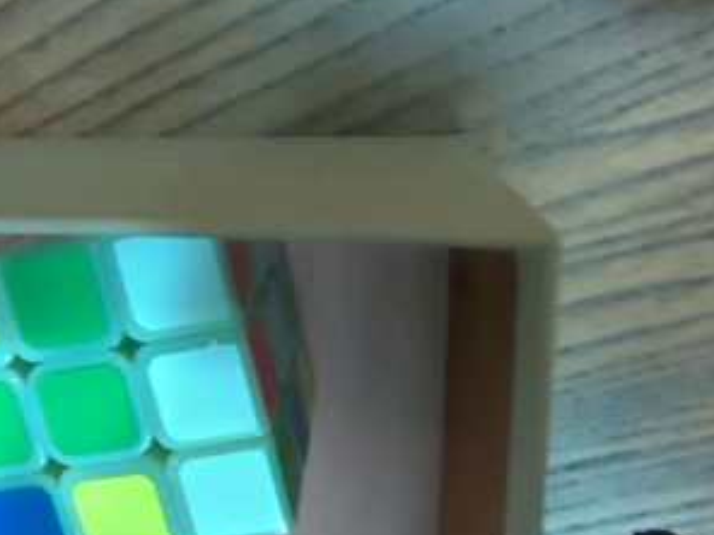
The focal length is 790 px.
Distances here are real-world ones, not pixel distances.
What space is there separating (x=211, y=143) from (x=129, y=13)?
3.4cm

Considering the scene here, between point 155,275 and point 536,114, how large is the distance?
0.090m

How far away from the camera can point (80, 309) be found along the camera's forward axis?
116 mm

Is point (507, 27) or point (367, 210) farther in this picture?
point (507, 27)

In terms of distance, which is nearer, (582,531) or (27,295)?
(27,295)

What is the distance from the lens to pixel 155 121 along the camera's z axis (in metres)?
0.168

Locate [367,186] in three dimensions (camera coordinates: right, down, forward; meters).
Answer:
(0.001, -0.011, 0.110)

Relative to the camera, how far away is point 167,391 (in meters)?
0.119

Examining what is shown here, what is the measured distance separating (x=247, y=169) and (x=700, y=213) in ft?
0.329

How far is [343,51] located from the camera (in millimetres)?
164

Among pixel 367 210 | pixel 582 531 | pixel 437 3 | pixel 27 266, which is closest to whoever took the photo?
pixel 367 210

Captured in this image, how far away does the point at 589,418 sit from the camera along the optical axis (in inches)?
7.18

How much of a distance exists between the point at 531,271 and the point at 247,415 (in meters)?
0.057

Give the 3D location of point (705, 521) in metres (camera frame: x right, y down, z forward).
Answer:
(0.081, 0.060, 0.188)

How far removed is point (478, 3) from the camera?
0.528 feet

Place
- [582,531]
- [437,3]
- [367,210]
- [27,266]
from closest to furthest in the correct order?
[367,210], [27,266], [437,3], [582,531]

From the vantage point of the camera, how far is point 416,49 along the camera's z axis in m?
0.163

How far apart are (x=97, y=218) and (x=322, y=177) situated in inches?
1.53

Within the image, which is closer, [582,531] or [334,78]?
[334,78]

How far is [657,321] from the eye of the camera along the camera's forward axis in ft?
0.579

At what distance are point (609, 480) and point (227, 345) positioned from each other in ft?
0.364

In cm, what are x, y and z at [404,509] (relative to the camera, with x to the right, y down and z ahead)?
(1.1, 5.8, 18.9)

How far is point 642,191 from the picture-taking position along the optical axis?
170 mm
